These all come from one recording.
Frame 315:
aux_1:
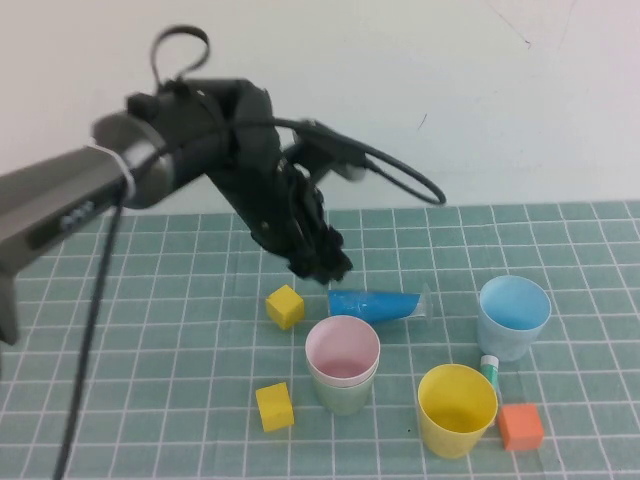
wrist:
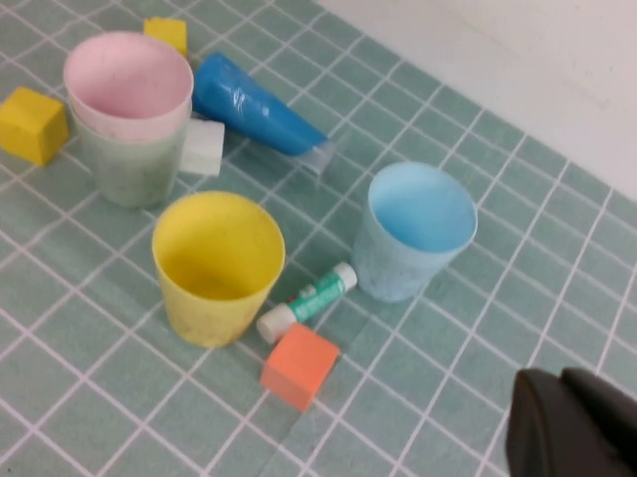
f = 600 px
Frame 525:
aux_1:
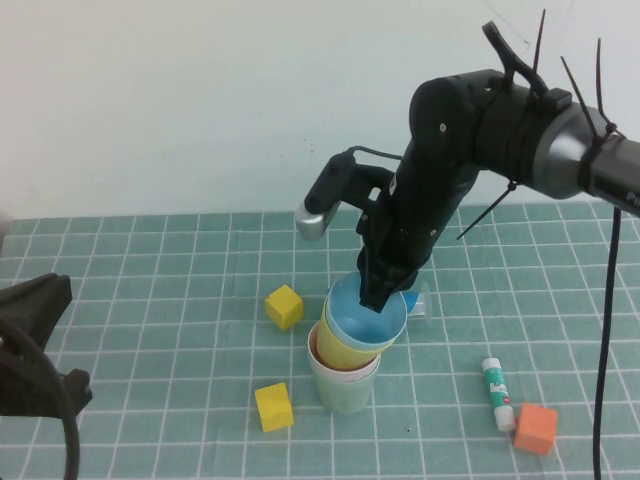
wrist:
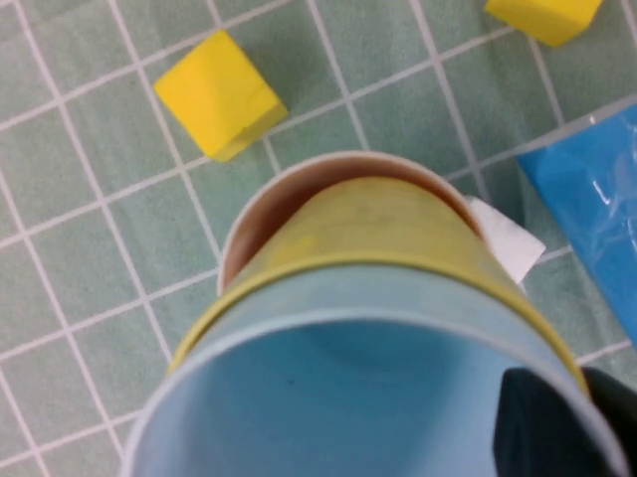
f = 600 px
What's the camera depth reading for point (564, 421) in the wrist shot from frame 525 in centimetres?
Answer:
9.1
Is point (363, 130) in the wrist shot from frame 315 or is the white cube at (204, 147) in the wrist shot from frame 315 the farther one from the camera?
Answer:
point (363, 130) in the wrist shot from frame 315
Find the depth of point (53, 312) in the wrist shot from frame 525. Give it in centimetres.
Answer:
29.8
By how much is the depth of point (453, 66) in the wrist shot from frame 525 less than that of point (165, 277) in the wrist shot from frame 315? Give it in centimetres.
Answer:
6.4
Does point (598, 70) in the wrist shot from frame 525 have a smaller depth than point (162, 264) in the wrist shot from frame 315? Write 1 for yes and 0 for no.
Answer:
1
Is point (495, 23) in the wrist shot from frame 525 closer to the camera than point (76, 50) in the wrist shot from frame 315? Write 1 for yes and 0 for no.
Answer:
1
